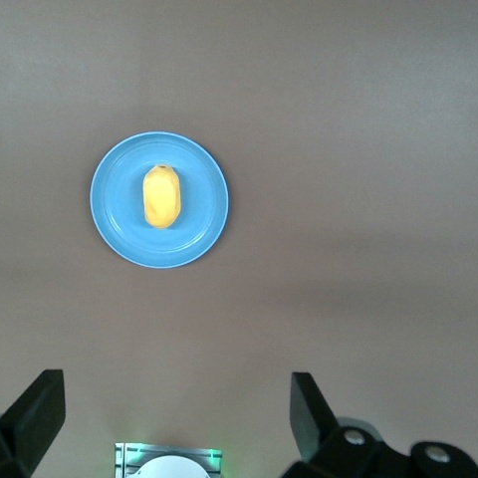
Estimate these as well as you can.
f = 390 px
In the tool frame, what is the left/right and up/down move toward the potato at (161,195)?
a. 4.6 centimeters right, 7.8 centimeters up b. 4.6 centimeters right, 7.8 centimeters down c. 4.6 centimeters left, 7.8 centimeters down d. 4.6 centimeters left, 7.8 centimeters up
d
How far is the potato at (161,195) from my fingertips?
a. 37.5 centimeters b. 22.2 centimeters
a
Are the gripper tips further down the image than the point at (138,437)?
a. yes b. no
b
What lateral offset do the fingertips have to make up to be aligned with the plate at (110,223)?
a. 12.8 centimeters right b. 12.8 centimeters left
b
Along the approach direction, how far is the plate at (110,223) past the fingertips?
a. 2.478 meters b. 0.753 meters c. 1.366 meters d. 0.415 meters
d
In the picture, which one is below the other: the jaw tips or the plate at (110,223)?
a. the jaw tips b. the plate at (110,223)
a
